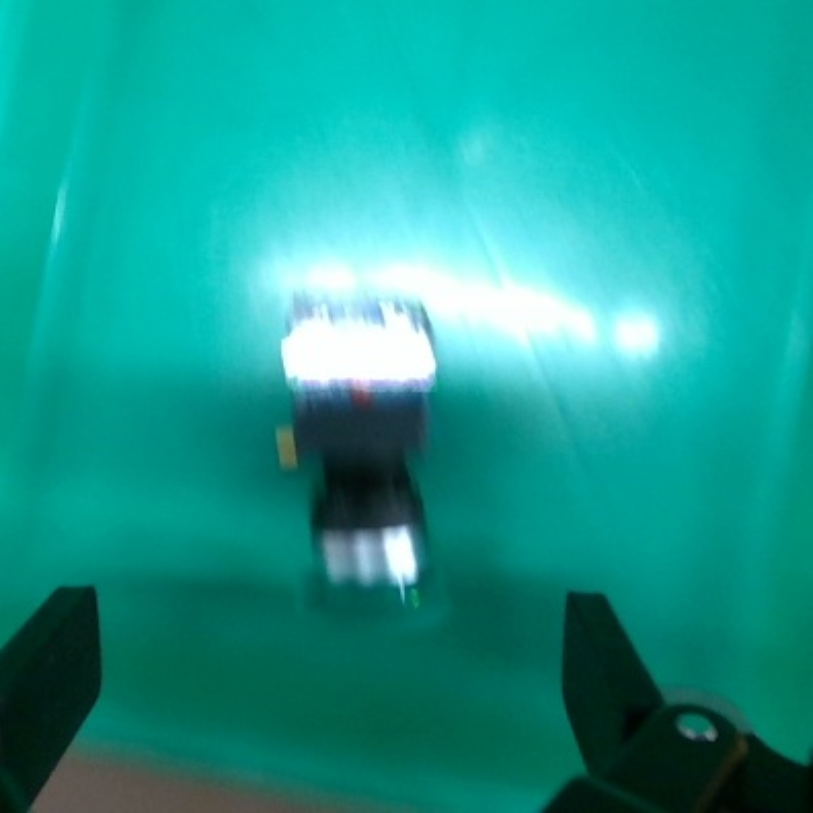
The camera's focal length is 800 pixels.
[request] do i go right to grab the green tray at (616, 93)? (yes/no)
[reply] yes
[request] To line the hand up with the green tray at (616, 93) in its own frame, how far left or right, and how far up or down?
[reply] right: 7.5 centimeters, up: 11.7 centimeters
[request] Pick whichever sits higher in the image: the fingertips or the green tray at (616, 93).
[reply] the green tray at (616, 93)
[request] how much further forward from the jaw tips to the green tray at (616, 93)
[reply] approx. 7.2 centimeters
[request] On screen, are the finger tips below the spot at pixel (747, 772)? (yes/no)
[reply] no
